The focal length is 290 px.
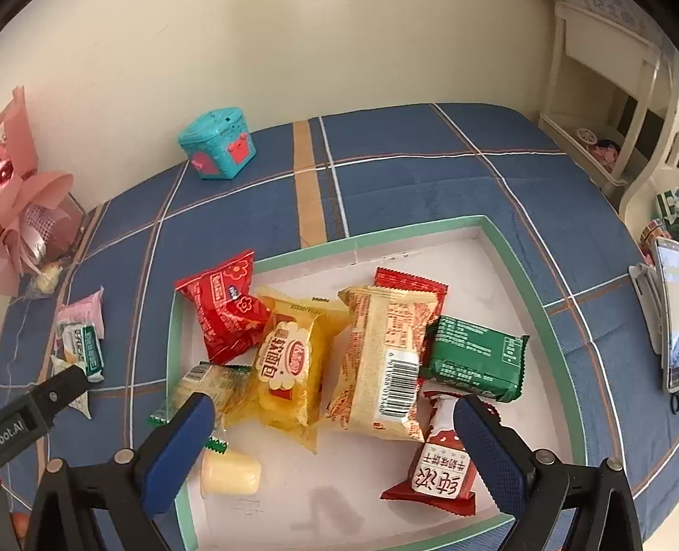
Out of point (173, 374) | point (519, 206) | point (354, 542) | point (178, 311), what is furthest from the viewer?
point (519, 206)

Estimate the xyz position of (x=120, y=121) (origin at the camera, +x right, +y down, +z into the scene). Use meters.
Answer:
(-0.362, -0.278, 0.333)

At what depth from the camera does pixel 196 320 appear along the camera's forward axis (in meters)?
0.245

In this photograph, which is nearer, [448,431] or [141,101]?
[448,431]

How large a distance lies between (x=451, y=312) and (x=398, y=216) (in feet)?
0.367

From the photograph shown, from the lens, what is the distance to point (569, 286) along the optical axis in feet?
0.705

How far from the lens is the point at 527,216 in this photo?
0.870 ft

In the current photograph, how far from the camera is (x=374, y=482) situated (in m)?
0.155

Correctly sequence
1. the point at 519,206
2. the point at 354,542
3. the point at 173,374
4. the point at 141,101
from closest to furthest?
the point at 354,542
the point at 173,374
the point at 519,206
the point at 141,101

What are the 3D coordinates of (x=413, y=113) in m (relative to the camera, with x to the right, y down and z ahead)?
(0.120, -0.268, 0.408)

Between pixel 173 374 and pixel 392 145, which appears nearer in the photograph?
pixel 173 374

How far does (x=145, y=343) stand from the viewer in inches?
9.47

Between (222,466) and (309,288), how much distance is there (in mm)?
157

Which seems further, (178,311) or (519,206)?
(519,206)

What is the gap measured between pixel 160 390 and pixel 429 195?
0.330 meters

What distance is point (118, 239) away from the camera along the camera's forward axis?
34.5 cm

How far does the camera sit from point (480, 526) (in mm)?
110

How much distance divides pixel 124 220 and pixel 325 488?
1.537 ft

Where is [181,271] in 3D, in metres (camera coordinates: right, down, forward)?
(-0.172, -0.008, 0.283)

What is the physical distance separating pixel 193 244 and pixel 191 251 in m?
0.011

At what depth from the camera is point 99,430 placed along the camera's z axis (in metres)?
0.190

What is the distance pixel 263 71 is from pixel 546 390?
51.8 cm

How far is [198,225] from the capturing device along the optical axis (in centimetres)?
31.8
